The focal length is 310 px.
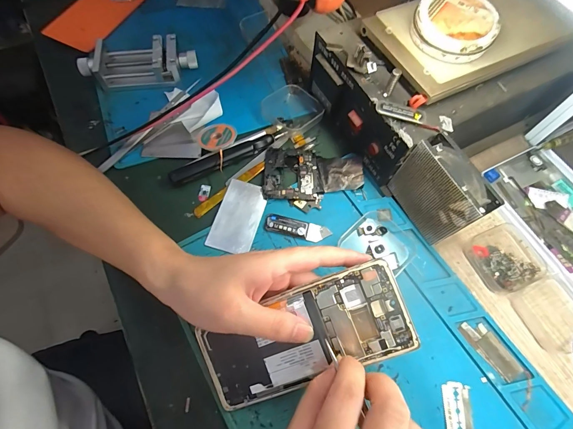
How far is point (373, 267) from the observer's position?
0.774 ft

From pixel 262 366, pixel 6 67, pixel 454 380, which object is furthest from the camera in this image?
pixel 6 67

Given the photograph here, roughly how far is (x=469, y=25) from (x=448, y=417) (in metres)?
0.342

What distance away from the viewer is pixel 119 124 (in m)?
0.371

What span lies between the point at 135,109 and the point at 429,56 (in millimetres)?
334

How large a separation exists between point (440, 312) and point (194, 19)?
1.608ft

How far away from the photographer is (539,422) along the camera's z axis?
0.255 metres

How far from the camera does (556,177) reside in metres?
0.362

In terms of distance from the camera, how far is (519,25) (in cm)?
30.2

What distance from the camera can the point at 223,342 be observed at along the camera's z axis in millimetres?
249

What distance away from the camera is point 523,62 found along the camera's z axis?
30.3cm

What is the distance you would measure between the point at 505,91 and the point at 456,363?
26.0 cm

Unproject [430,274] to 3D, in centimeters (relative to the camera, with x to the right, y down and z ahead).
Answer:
(14.3, 6.0, 30.4)

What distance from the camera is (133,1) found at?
448mm

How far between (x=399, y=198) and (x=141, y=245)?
25.5 cm

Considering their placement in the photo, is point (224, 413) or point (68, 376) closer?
point (224, 413)

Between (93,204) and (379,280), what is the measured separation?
0.795ft

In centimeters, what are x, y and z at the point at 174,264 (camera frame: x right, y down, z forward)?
(-8.8, 3.9, 24.1)

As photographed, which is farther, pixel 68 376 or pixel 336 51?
pixel 68 376

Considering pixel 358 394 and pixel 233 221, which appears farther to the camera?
pixel 233 221

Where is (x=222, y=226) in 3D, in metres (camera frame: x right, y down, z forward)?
(-0.067, 0.012, 0.319)

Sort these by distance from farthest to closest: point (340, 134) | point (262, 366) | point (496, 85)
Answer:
point (340, 134)
point (496, 85)
point (262, 366)

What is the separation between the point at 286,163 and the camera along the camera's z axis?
1.154 ft
